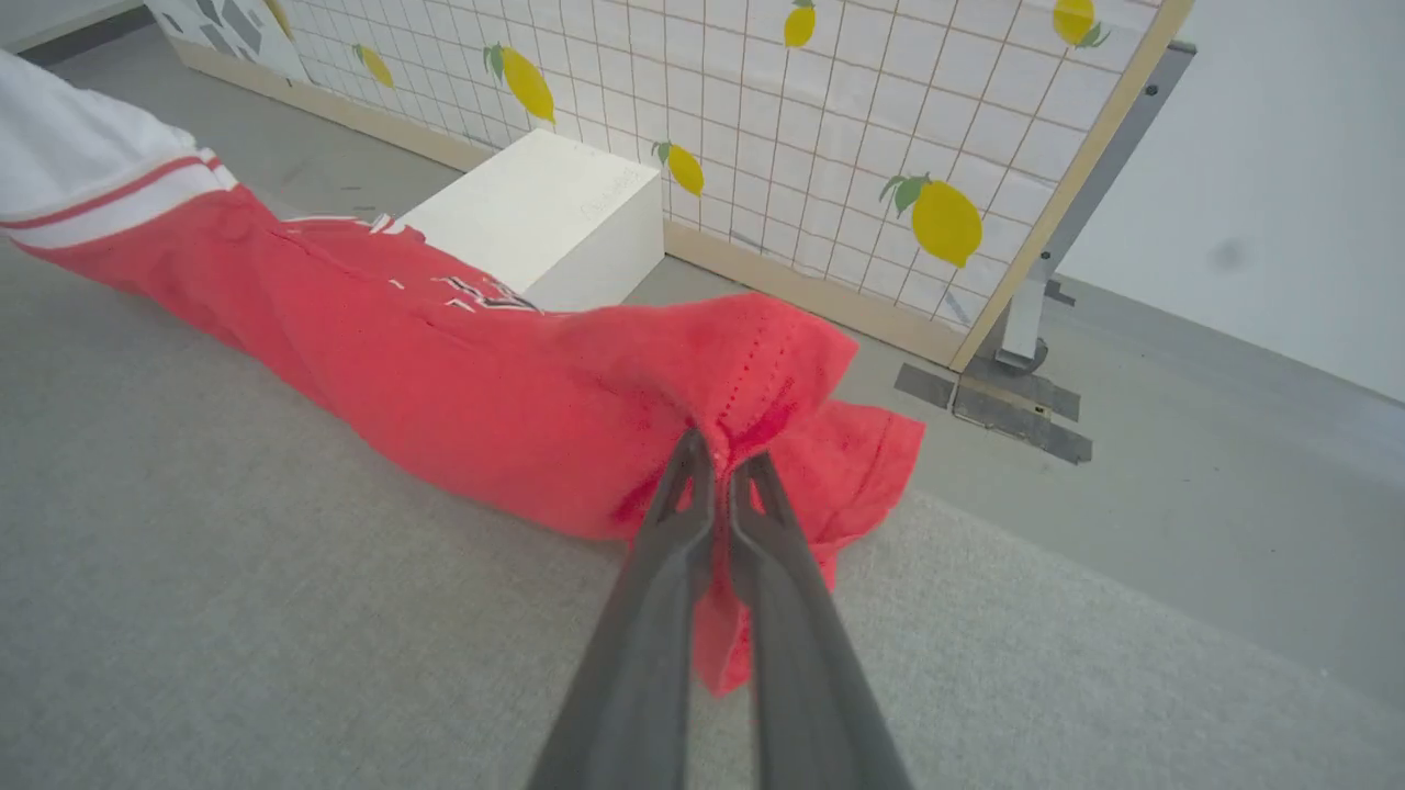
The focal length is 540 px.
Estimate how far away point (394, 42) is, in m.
0.83
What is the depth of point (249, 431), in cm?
22.0
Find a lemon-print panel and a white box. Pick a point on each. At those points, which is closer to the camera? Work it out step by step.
Lemon-print panel: at (878, 110), depth ≈ 56.0 cm
White box: at (549, 221), depth ≈ 68.4 cm
Comparison: 56.0 < 68.4
Closer: lemon-print panel
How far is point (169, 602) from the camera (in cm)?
17.5
